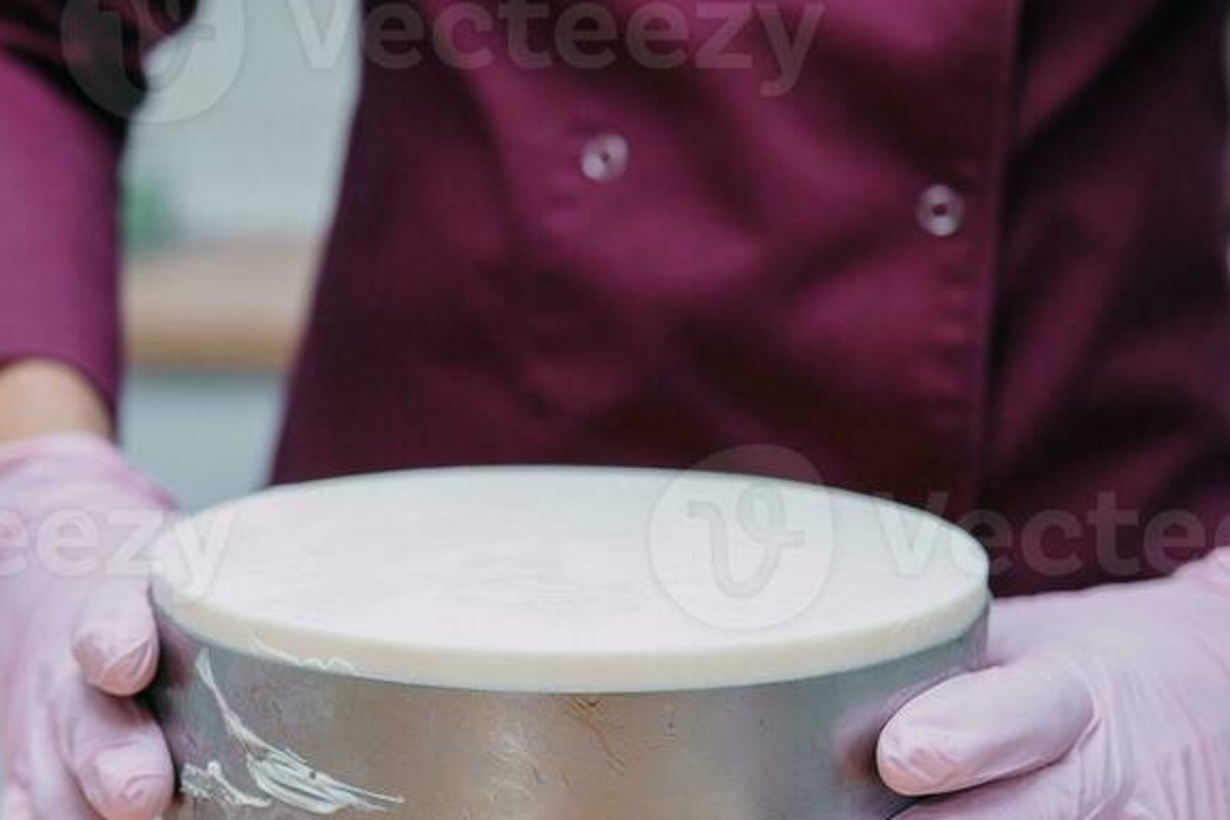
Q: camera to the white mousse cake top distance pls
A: around 82.9 cm
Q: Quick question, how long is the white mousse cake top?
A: around 20.0 cm
